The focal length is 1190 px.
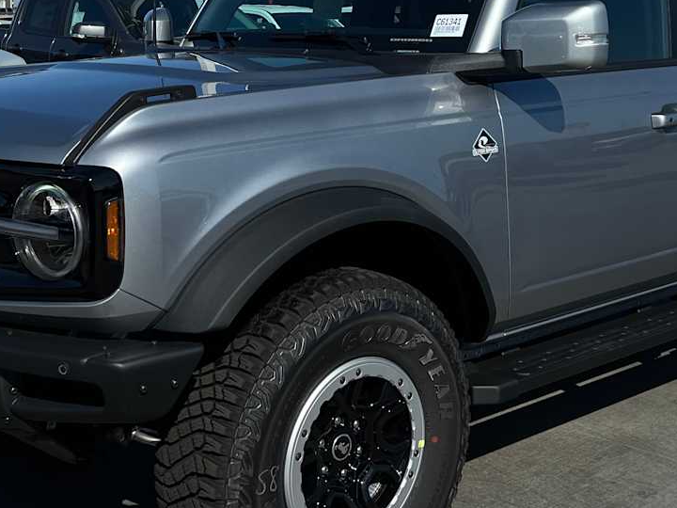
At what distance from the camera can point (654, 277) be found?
4.34 m

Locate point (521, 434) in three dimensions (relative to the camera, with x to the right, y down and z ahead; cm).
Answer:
(69, 68, 464)

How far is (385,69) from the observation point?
354 centimetres

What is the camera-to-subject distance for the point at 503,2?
375 cm

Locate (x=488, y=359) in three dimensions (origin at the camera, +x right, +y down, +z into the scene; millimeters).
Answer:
(474, 330, 3835)

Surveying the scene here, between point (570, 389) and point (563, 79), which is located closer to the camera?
point (563, 79)

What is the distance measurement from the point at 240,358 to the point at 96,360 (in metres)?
0.36

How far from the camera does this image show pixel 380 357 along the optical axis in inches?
127

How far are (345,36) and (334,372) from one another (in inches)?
54.0

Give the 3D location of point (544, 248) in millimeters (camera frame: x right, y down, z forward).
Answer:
(655, -20, 3815)

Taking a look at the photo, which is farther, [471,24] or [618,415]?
[618,415]

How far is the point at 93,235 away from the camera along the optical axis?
281 centimetres

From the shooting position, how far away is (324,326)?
3.05 metres

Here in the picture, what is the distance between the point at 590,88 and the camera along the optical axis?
3.93 meters

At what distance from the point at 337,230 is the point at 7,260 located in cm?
84

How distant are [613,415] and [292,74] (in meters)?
2.18

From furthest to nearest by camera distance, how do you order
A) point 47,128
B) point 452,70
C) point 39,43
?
point 39,43 → point 452,70 → point 47,128

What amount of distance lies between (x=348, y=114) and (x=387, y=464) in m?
0.96

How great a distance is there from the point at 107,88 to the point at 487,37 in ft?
3.95

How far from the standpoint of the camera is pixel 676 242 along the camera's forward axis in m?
4.35

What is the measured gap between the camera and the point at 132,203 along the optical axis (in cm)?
281

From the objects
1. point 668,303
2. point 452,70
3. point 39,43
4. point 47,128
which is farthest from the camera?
point 39,43

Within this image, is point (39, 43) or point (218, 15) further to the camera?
point (39, 43)
